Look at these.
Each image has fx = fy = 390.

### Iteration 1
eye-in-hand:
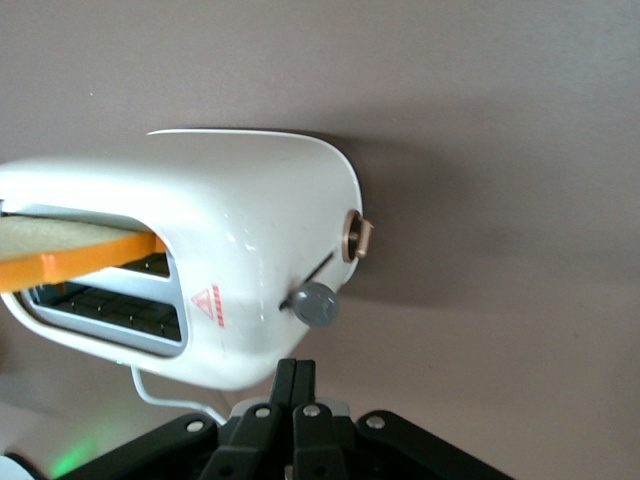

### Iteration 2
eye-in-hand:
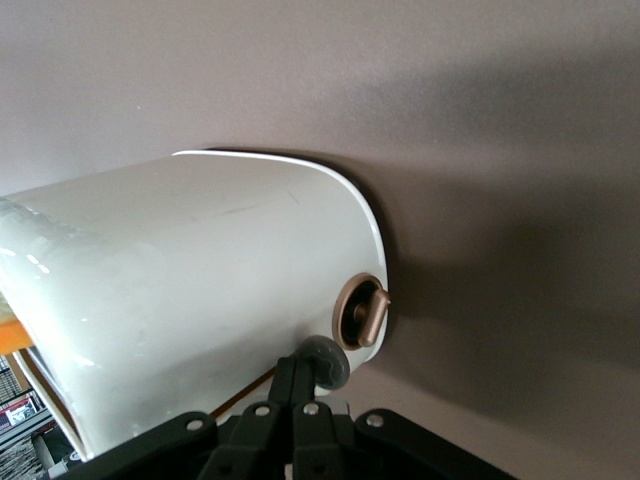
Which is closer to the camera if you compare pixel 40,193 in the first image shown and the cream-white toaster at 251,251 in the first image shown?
the cream-white toaster at 251,251 in the first image shown
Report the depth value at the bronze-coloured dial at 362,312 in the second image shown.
19.4 centimetres
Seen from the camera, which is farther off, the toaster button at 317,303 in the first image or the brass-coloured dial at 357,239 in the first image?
the brass-coloured dial
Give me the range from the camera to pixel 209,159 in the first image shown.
22.3 centimetres
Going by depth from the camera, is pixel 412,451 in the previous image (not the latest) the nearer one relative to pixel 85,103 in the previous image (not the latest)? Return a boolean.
true
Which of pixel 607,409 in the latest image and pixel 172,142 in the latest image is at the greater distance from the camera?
pixel 172,142 in the latest image
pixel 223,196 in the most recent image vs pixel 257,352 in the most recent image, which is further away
pixel 223,196 in the most recent image
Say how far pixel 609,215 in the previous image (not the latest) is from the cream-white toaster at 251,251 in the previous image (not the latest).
24.0 centimetres
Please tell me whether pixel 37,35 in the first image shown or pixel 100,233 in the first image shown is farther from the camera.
pixel 37,35 in the first image shown
